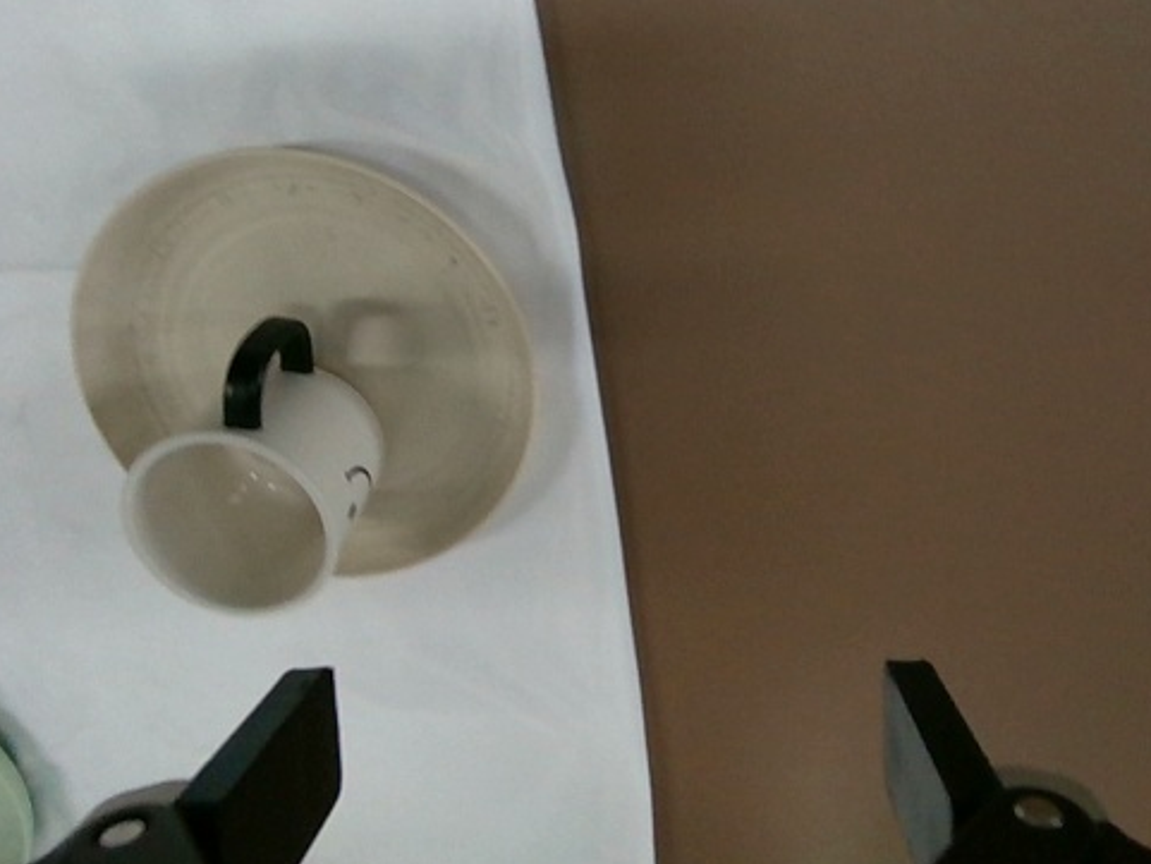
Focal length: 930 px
Input: Give the true size of the cup along its longest axis. Answer in centimeters.
Output: Around 11.9cm
Input: How wide do my fingers need to spread to hold the cup (centimeters)?
Output: Around 7.8cm
